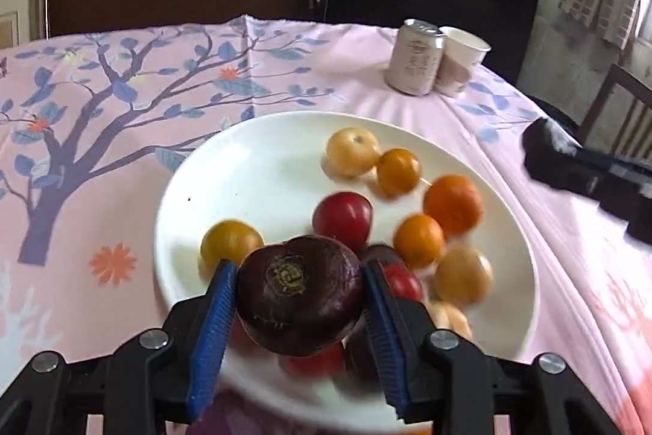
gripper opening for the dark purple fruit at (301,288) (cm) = 3.9
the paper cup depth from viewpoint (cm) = 43.3
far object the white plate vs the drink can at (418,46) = drink can
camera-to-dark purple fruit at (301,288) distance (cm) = 10.8
